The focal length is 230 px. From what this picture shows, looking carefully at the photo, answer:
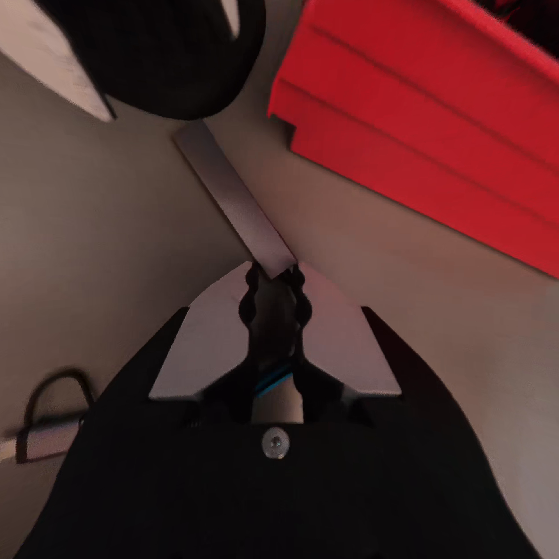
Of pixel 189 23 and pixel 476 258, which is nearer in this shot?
pixel 189 23

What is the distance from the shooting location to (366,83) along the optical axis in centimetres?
9.5

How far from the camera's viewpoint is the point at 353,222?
16.8 cm

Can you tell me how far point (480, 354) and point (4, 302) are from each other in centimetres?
30.4

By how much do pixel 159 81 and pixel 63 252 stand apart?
10.9 centimetres

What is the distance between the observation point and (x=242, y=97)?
159 millimetres

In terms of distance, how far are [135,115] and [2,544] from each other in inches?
9.03

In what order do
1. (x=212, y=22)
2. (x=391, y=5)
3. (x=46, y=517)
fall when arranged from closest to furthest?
(x=46, y=517), (x=391, y=5), (x=212, y=22)

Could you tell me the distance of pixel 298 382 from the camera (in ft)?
0.248

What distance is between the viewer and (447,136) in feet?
0.346

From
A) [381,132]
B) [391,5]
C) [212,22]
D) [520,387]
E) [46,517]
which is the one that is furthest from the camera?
[520,387]

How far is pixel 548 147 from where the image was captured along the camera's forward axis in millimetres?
94

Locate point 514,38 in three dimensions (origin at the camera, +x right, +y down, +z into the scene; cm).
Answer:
(6.8, -6.9, 6.7)

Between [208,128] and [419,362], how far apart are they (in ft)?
0.552

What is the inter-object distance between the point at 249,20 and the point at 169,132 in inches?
3.39

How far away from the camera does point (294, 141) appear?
14.8 centimetres

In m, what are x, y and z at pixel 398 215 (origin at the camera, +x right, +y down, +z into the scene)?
(0.090, -0.048, 0.177)

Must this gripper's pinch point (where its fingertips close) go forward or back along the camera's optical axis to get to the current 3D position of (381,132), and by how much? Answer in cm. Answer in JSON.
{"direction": "back", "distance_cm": 2.8}

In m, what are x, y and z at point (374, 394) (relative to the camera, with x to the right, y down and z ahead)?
(0.026, 0.031, 0.063)

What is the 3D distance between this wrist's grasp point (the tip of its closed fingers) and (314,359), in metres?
0.080

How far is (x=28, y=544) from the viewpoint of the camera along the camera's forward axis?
41 millimetres

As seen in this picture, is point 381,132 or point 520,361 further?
point 520,361

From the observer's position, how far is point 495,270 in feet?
0.629

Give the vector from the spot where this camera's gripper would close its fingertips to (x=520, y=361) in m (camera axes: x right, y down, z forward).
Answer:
(0.194, 0.073, 0.043)

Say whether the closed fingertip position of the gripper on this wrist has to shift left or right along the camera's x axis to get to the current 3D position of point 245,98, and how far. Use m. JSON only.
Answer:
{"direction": "left", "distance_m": 0.022}

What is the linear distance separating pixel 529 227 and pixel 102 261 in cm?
25.7

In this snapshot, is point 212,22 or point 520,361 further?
point 520,361
